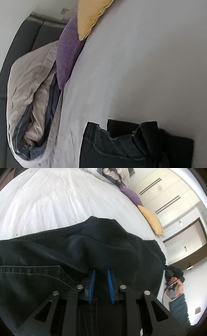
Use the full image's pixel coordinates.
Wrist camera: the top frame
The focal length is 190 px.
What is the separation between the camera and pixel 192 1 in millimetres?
169

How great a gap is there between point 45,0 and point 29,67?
3.687ft

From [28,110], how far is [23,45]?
95.9 centimetres

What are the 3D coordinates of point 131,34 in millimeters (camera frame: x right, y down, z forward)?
(43, -81, 296)

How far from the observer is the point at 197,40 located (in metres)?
0.148

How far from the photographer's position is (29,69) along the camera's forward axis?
107.3 cm

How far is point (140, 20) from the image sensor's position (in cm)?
28.0

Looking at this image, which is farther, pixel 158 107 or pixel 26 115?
pixel 26 115

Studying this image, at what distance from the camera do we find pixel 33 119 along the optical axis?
0.978 m

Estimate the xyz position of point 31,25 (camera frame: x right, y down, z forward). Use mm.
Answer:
(-765, -593, 1727)

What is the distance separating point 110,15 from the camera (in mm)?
473

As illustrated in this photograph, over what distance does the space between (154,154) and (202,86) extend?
0.066 metres

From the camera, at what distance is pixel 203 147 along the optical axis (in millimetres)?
112

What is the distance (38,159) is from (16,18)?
1498 mm

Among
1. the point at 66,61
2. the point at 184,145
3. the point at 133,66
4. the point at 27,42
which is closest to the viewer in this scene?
the point at 184,145

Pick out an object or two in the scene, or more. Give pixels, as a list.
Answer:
- pants (107, 158)

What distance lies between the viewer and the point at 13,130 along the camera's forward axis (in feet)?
3.062

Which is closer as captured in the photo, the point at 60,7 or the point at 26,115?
the point at 26,115
